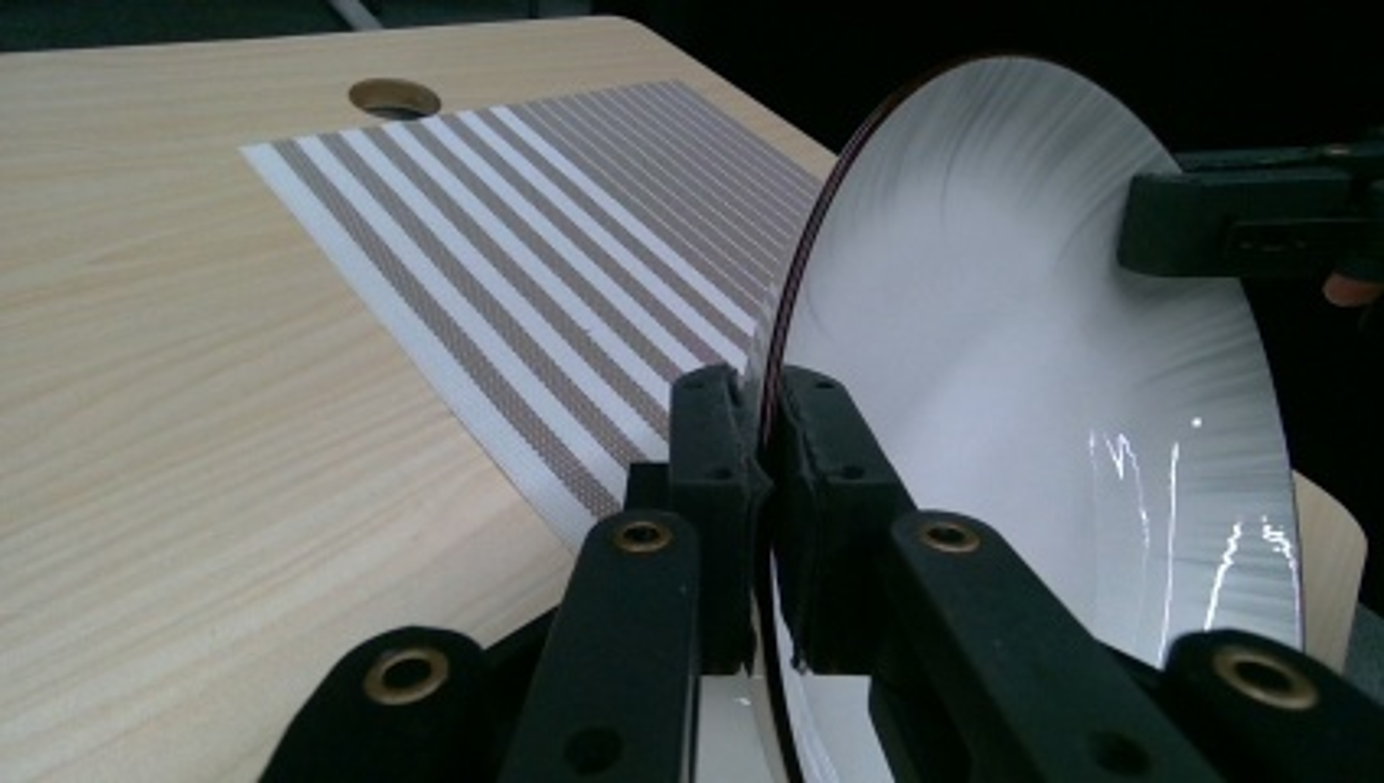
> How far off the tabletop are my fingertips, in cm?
about 13.0 cm
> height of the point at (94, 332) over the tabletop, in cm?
about 0.0 cm
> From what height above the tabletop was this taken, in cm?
about 21.0 cm
